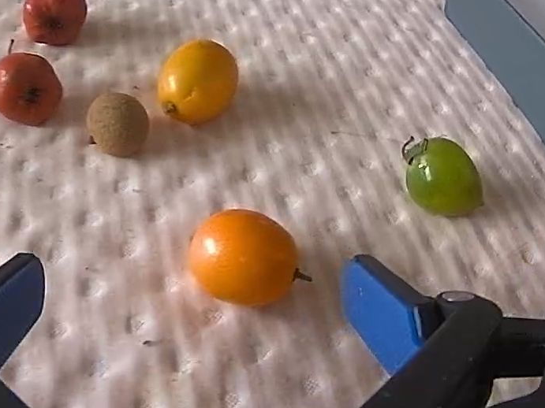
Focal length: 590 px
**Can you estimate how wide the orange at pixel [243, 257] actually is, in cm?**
Close to 3.1 cm.

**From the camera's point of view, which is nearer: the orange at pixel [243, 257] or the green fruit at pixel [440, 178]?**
That would be the orange.

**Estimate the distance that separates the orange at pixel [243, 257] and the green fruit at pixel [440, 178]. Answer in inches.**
3.4 in or so.

